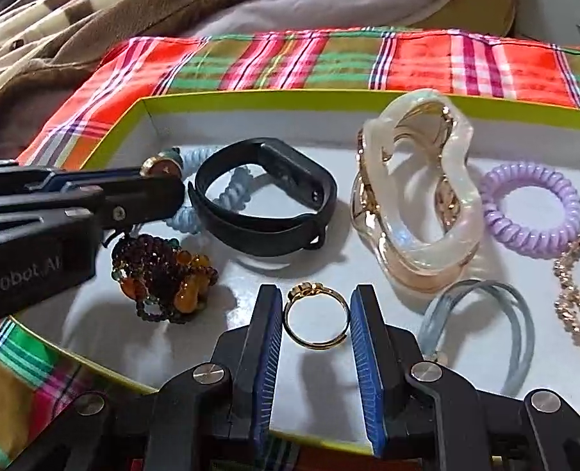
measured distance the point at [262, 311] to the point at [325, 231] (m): 0.064
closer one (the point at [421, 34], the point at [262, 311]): point at [262, 311]
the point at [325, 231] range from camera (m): 0.163
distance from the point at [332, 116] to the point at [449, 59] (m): 0.110
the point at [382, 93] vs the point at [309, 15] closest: point at [382, 93]
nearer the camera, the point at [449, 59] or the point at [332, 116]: point at [332, 116]
